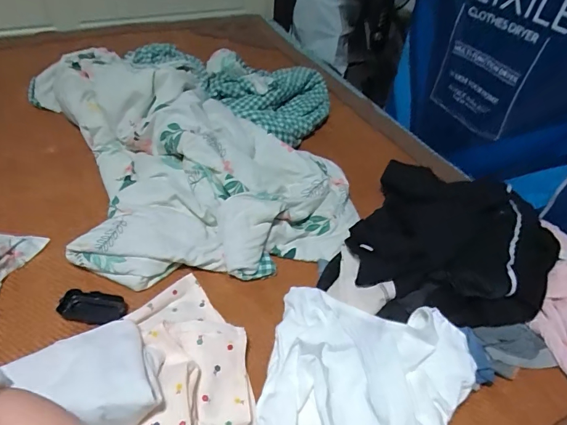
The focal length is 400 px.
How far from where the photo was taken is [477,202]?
31.66 inches

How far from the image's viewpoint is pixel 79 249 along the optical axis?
0.75 meters

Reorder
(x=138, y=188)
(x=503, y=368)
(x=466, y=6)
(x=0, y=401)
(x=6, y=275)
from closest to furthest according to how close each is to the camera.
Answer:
(x=0, y=401)
(x=503, y=368)
(x=6, y=275)
(x=138, y=188)
(x=466, y=6)

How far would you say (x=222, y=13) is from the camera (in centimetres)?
188.8

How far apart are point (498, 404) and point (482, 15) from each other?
1064 millimetres

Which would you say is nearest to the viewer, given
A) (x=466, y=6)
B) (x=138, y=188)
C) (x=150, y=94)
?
(x=138, y=188)

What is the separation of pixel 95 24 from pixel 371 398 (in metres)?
1.74

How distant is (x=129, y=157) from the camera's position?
3.237 feet

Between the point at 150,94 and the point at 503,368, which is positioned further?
the point at 150,94

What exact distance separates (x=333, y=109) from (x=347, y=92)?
12.5 centimetres

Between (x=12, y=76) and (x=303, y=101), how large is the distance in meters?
0.92

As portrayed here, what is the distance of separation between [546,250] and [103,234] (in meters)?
0.86

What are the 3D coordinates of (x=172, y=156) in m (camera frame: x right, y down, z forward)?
(-0.261, -0.130, 0.923)

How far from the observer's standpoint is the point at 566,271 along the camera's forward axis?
74.7cm

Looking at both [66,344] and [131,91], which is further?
[131,91]

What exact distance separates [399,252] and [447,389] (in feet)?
0.75

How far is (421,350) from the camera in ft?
2.09

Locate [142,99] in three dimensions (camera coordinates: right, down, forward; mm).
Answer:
(-354, -284, 989)

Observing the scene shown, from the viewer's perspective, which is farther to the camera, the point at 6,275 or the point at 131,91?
the point at 131,91

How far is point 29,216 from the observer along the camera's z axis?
0.86 m

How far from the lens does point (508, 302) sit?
71.9 centimetres

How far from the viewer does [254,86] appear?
1.21 metres

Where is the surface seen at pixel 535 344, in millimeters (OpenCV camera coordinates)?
(430, 225, 688)
